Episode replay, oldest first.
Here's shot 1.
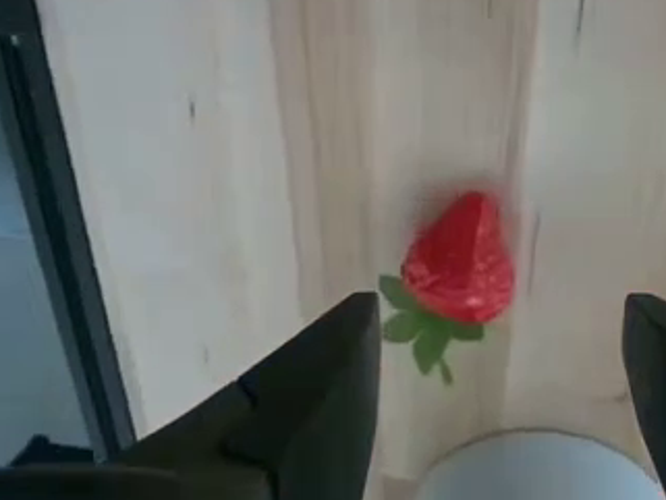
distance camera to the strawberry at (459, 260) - 18.1 centimeters
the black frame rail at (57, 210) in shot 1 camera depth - 23.8 centimeters
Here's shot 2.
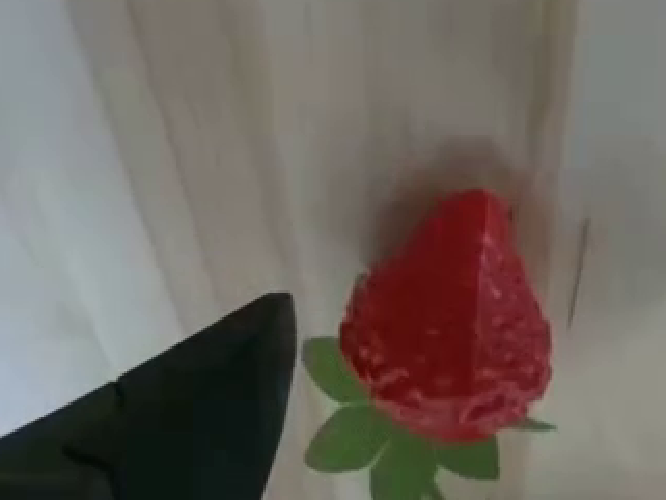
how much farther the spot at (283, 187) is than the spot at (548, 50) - 2.5 centimeters
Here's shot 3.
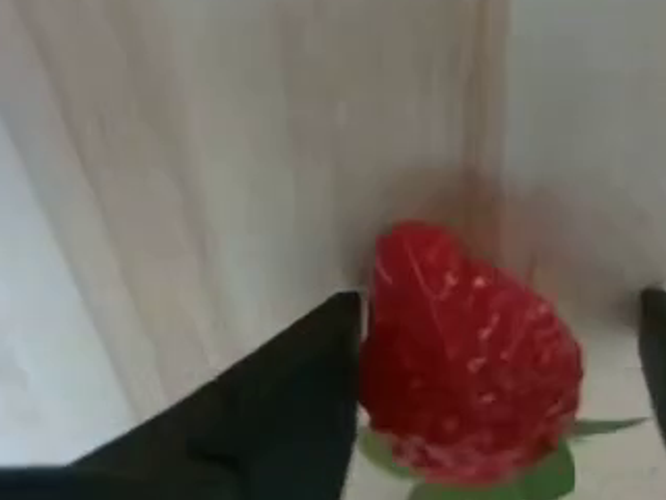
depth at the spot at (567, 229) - 9.2 centimeters
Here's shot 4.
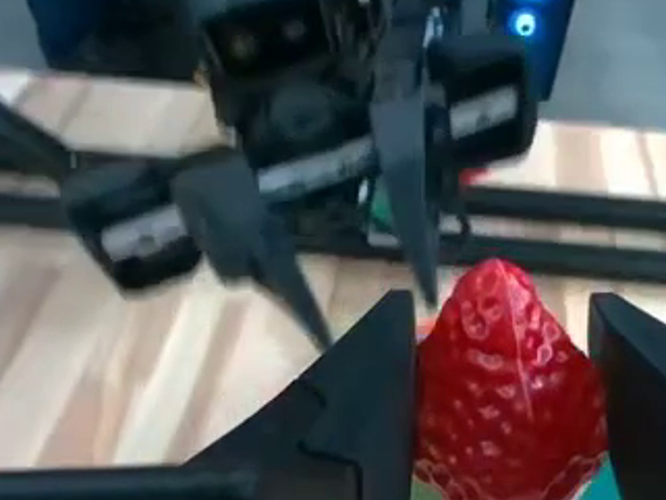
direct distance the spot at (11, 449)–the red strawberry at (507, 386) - 40.0 centimeters
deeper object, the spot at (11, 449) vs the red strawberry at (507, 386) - the spot at (11, 449)
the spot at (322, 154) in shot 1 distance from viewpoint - 20.2 centimeters
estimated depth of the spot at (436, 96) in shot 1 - 18.4 centimeters
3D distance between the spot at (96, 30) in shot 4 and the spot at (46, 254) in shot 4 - 164.3 centimeters
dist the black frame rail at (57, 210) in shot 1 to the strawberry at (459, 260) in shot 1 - 13.6 centimeters
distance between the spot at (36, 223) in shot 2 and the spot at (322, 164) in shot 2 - 5.5 centimeters
